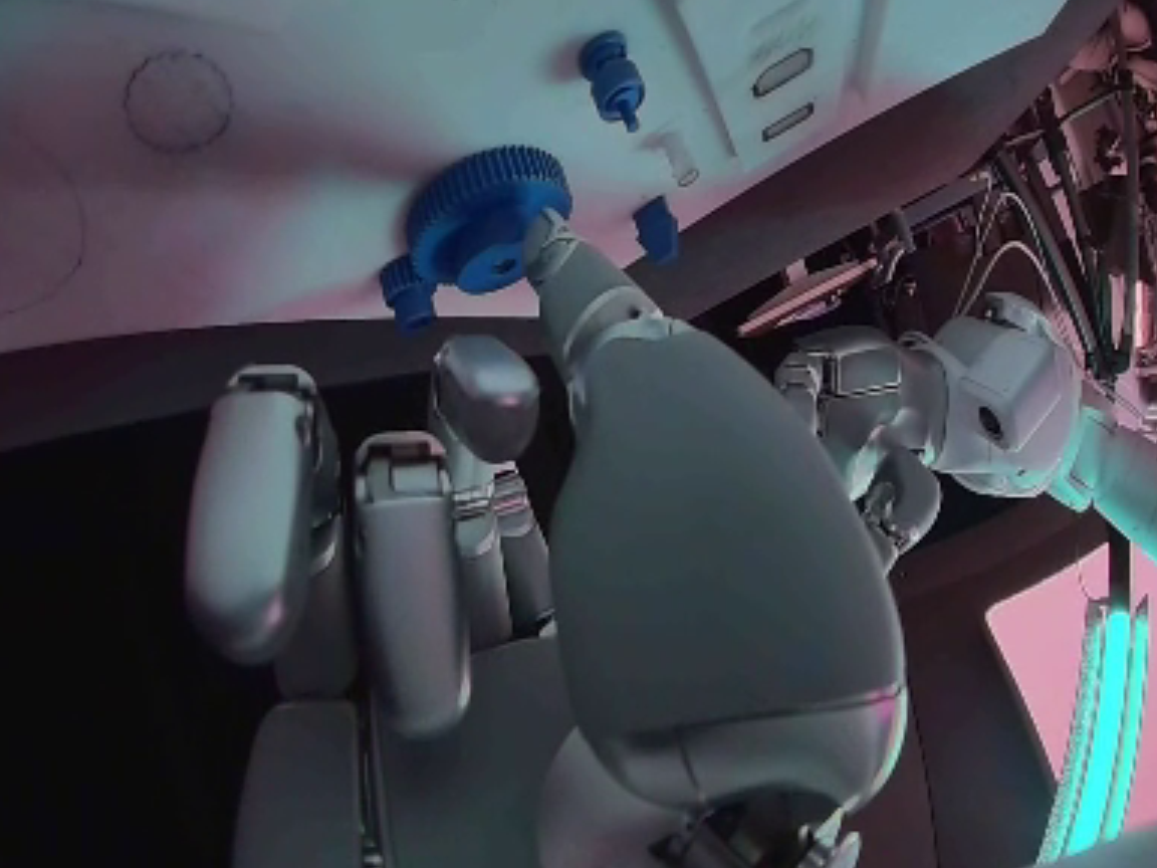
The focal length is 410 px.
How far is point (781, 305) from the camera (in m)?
1.452
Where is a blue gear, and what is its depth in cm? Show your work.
Position in the image: (468, 224)
Edge pixels: (423, 281), (551, 153)
Apparent span = √((551 - 423)² + (281 - 153)²) = 181 px
Actual span ≈ 5.8 cm
Distance = focal length × actual span / apparent span = 410 × 5.8 / 181 = 13.1 cm
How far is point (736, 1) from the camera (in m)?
0.081
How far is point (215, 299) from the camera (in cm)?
11.0
